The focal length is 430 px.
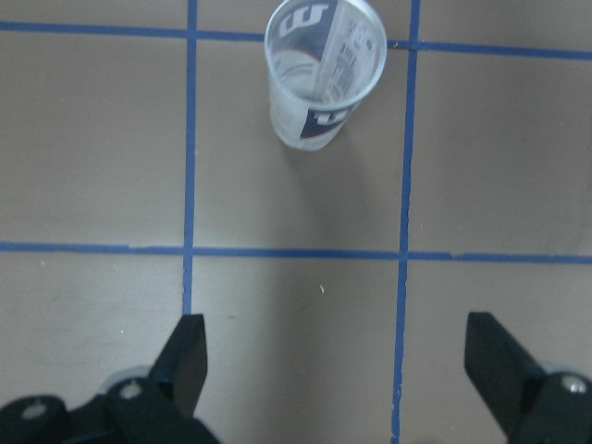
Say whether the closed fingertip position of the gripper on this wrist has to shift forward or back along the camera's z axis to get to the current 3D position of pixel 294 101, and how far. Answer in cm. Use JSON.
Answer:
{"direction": "forward", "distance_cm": 12.6}

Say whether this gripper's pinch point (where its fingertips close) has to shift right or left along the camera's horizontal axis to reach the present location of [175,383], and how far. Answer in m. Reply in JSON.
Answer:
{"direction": "left", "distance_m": 0.044}

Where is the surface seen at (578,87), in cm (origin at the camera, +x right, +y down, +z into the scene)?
(31.6, -15.3, 49.5)

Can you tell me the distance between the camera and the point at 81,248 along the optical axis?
18.42 inches

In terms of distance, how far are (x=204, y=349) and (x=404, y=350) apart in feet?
1.288

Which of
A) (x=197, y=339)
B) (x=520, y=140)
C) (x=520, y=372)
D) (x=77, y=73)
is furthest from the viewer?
(x=520, y=140)

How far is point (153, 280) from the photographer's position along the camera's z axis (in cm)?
47.4

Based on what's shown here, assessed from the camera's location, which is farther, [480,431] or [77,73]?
[480,431]

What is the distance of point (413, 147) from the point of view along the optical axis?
486mm

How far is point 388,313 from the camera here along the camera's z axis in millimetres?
491

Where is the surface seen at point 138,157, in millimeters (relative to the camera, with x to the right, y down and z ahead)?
(-179, -68, 468)

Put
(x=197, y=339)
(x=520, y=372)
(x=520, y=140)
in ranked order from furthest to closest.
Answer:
(x=520, y=140), (x=197, y=339), (x=520, y=372)

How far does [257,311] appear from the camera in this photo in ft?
1.580

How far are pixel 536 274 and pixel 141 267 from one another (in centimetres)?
44.6

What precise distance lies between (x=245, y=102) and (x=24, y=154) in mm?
242

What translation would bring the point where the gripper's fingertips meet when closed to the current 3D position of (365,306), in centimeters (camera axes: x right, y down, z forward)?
(5.9, 5.9, 33.0)

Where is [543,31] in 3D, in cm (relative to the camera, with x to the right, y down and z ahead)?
(27.3, -21.5, 49.0)

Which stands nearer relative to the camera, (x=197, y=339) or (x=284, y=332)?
(x=197, y=339)

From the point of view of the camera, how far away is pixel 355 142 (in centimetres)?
48.2

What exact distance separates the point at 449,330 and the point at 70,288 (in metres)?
0.423

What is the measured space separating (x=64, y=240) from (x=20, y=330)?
0.109m

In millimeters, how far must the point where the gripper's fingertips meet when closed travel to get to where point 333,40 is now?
246

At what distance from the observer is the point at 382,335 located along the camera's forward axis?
0.491 metres

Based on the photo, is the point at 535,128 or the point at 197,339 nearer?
the point at 197,339

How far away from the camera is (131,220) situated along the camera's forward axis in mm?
470

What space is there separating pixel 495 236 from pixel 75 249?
467 mm

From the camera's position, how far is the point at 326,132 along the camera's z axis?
375mm
